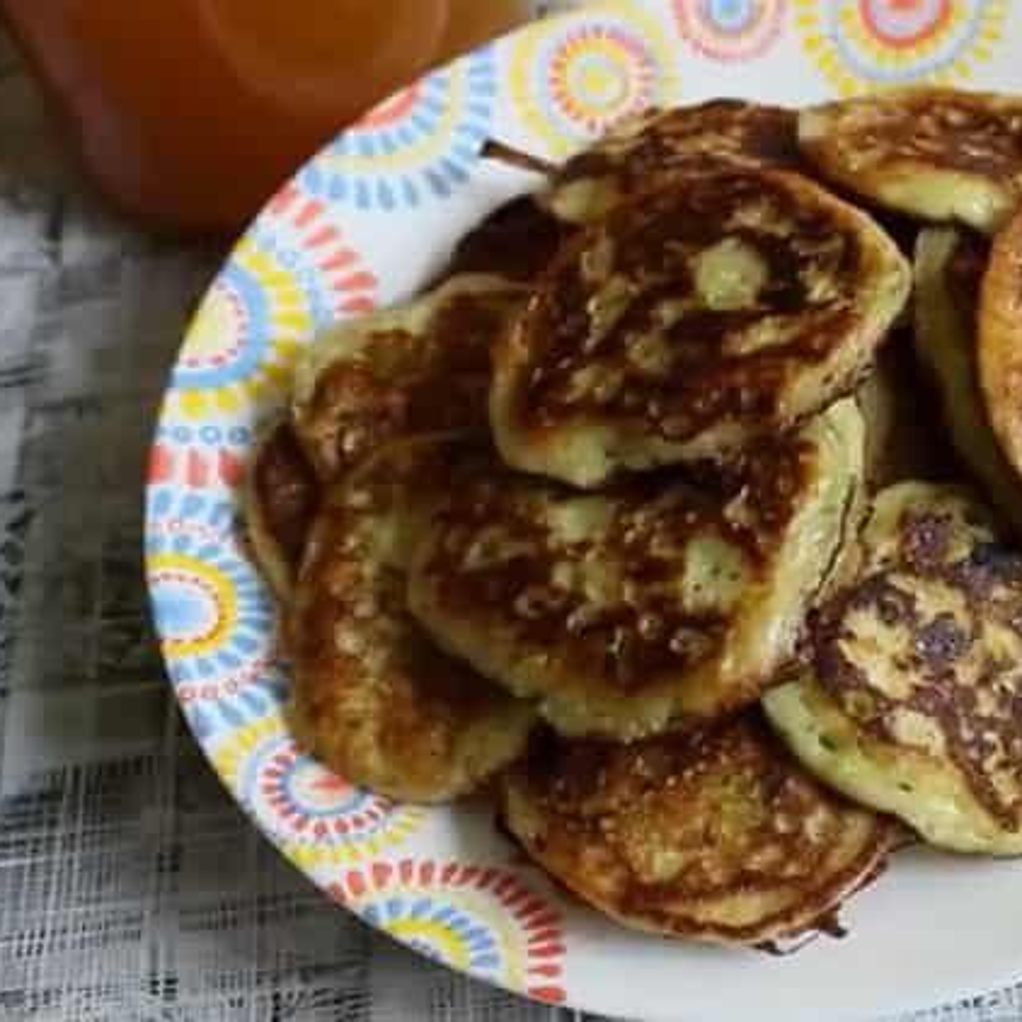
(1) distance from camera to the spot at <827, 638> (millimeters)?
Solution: 511 mm
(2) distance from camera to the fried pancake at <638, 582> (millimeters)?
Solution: 511 mm
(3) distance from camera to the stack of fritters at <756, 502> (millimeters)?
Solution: 507 mm
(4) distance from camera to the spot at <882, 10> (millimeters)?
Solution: 616 mm
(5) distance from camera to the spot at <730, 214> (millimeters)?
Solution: 539 mm
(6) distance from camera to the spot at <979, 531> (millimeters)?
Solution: 532 mm
